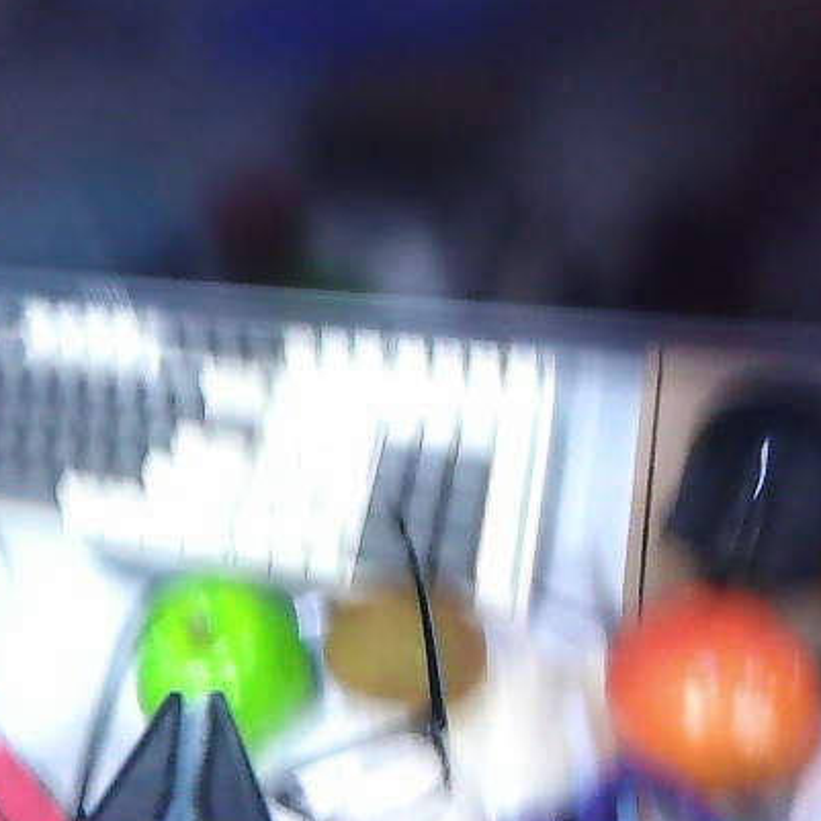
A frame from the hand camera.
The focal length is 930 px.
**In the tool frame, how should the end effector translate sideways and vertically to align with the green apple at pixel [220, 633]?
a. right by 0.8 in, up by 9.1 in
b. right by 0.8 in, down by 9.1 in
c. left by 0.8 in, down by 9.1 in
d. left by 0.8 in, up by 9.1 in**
c

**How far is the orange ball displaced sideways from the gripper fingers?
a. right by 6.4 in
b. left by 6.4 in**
a

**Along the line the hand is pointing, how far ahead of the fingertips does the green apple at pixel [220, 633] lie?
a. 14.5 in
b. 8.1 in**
b

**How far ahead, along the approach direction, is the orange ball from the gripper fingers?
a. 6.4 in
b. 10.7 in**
a

